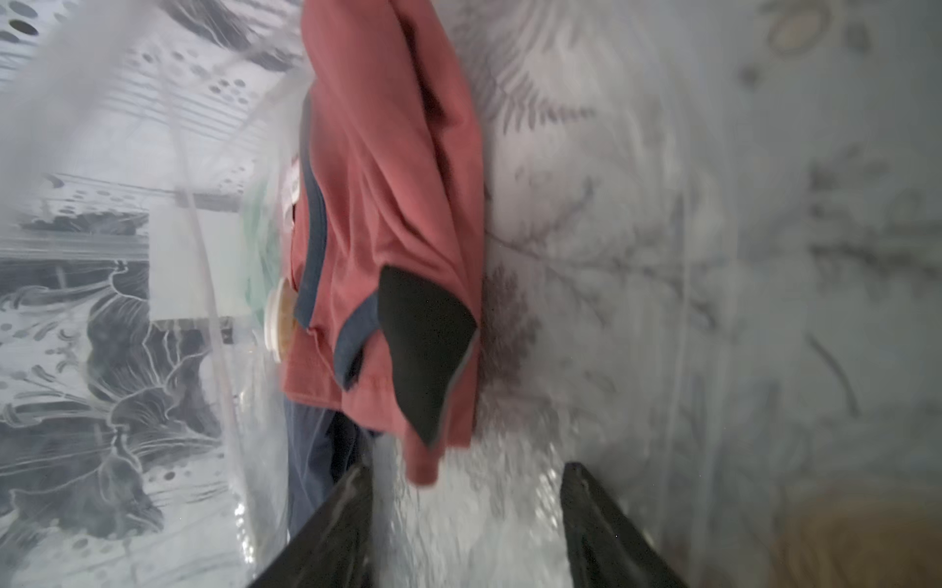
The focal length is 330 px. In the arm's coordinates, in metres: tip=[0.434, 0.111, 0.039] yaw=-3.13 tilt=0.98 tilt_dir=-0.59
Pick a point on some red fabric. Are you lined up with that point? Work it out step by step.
Red fabric: pixel (397, 166)
Where the gripper would land if lowered vertically: (528, 455)
Gap right in the picture ≈ -0.018 m
Gap up in the picture ≈ 0.088 m
Picture right, in the arm's axes = (cos(yaw), sin(yaw)) = (cos(-3.13), sin(-3.13)) = (-1.000, -0.012)
Picture up, in the arm's axes = (-sin(yaw), cos(yaw)) = (0.012, -1.000)
Move = gap right × picture right + gap up × picture up = -0.018 × (-1.000, -0.012) + 0.088 × (0.012, -1.000) = (0.019, -0.088) m
New position = tip + move = (0.434, 0.111) + (0.019, -0.088) = (0.453, 0.023) m
Distance to move = √(0.019² + (-0.088)²) = 0.090 m
Lined up (within 0.02 m)? 0.090 ≥ 0.02, so no
